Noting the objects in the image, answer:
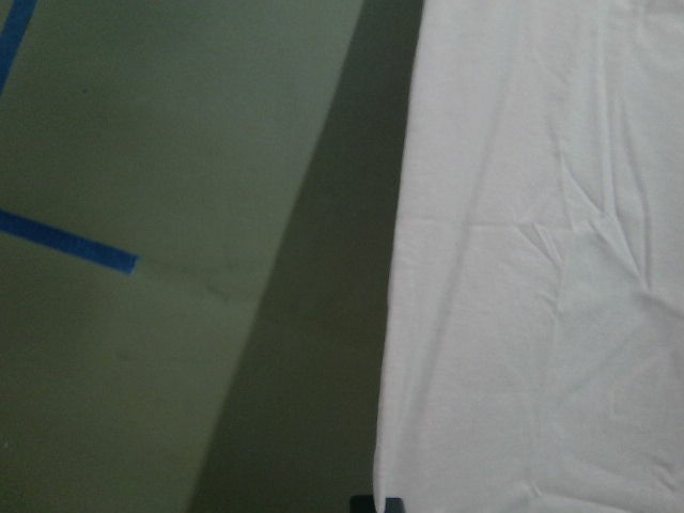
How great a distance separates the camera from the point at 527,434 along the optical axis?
0.229 m

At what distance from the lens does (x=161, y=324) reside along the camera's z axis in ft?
0.784

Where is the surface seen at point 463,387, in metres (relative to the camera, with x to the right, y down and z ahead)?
(0.054, 0.057, 0.223)

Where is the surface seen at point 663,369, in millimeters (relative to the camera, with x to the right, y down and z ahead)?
(159, 55, 246)

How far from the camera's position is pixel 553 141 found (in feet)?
0.798

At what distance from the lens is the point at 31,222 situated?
234 mm

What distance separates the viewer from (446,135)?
0.237 m

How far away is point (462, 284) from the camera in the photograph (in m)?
0.230

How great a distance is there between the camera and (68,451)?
0.773 ft

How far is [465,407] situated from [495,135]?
0.423ft

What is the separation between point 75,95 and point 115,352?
4.87 inches

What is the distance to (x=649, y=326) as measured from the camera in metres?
0.246

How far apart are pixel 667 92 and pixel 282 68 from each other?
0.633ft

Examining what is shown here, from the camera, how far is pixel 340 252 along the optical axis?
0.243 meters

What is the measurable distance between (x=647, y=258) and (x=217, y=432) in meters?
0.228

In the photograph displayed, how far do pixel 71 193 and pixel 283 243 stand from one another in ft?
0.339

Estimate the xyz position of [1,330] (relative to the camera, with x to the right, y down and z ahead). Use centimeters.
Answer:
(-16.1, 3.4, 23.3)

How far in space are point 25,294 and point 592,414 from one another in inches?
10.90
